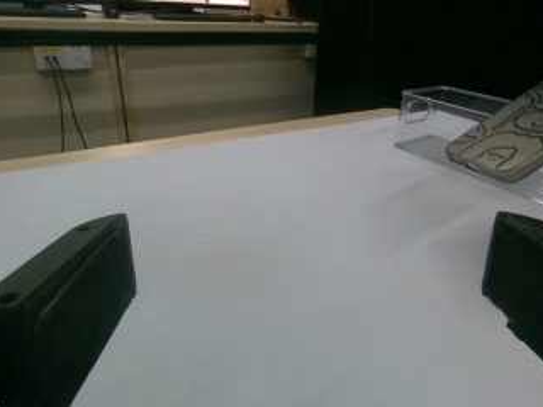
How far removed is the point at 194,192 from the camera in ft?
1.15

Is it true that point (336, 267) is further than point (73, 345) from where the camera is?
Yes

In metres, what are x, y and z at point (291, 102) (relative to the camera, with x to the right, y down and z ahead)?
(0.101, -0.525, 1.909)

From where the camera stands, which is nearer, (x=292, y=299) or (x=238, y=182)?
(x=292, y=299)

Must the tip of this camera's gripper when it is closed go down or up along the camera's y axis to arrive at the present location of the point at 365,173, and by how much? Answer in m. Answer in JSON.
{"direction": "up", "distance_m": 0.040}

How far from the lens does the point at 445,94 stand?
49.8 cm

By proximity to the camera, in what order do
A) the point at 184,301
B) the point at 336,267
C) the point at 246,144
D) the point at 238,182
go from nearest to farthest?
the point at 184,301 < the point at 336,267 < the point at 238,182 < the point at 246,144

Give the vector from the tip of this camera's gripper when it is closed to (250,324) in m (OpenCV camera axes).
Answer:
(-0.023, 0.064, 0.101)

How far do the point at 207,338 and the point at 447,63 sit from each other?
1242 mm

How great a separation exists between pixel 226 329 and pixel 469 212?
262 mm

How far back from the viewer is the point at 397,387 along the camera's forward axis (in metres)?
0.18

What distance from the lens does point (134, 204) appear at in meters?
0.33

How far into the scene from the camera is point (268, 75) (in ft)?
5.75

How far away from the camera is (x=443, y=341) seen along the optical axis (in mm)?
211

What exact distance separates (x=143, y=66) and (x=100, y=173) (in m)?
1.20

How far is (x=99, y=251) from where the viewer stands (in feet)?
0.25

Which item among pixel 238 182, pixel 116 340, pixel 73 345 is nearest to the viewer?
pixel 73 345

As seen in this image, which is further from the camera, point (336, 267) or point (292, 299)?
point (336, 267)

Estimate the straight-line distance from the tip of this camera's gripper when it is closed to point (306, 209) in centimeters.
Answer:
22.2

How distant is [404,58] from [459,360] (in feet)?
4.33

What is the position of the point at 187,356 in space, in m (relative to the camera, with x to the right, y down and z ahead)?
(-0.044, 0.080, 0.192)

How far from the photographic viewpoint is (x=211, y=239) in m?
0.28

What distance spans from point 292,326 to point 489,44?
1.14 metres

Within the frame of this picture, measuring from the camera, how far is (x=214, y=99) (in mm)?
1655

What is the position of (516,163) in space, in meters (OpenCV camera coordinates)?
(0.151, -0.025, 0.226)

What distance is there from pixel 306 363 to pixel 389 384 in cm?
4.3

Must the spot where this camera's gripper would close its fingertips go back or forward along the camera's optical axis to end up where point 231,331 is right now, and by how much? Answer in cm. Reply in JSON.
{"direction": "forward", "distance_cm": 9.6}
